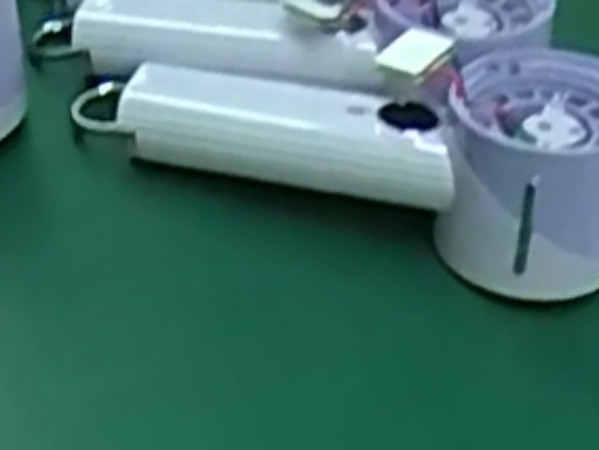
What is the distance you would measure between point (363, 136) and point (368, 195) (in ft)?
0.07

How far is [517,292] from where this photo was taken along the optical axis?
45.7 cm

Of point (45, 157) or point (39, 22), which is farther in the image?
point (39, 22)

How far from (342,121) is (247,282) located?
64mm

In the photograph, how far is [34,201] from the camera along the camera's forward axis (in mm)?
463

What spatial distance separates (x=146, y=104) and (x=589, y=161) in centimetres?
15.0

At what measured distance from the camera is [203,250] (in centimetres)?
45.7

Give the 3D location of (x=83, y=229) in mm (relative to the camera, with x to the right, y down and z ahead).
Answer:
(-73, 2, 451)

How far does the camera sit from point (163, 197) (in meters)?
0.48

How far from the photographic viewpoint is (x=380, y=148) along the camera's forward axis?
1.495ft

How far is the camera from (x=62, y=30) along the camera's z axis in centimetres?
52.8

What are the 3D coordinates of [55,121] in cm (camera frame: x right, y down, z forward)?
(-8.9, -3.8, 48.6)

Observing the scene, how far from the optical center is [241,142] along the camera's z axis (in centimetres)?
47.0

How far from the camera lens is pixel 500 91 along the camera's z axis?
1.514 feet

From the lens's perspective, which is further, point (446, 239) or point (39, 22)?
point (39, 22)

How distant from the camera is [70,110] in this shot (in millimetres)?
491

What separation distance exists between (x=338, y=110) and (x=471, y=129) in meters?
0.05

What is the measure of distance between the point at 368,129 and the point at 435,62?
0.103 feet

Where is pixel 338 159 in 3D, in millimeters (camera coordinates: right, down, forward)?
(13, -22, 462)
